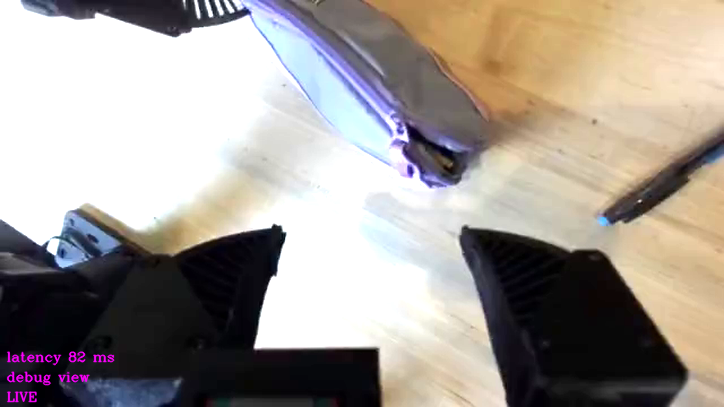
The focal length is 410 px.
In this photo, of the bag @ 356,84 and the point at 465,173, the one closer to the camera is the bag @ 356,84.
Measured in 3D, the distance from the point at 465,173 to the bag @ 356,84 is 12.2 cm.
